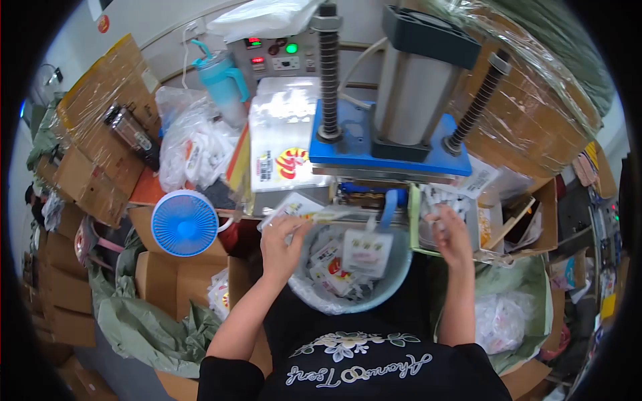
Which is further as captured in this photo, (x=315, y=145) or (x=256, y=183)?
(x=256, y=183)

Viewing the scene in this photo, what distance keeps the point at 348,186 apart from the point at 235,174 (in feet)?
0.846

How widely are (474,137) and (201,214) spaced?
59.1cm

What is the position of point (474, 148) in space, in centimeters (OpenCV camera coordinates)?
(29.8, -10.9, 31.5)

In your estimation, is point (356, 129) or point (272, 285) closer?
point (356, 129)

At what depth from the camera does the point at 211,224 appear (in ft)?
1.412

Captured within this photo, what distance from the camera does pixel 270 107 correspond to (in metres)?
0.486

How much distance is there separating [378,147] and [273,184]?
300 millimetres

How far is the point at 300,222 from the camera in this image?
1.127 feet

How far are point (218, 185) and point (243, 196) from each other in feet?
0.331

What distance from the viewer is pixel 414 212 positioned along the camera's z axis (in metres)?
0.419

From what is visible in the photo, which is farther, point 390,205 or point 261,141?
point 261,141

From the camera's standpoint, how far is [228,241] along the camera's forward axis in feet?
2.470

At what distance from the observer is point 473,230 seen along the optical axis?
1.288 ft

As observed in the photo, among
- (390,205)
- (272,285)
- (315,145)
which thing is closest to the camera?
(315,145)

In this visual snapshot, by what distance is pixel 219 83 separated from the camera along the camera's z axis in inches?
18.05

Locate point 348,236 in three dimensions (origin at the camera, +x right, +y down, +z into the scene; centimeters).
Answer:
(5.6, 7.7, 47.4)

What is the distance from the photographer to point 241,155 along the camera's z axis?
0.459 metres

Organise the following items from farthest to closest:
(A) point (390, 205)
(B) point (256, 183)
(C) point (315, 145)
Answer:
(B) point (256, 183), (A) point (390, 205), (C) point (315, 145)

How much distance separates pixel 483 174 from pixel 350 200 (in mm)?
311

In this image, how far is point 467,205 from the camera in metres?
0.420

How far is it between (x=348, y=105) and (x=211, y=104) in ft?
1.782

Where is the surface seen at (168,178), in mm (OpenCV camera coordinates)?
(-467, -74, 478)
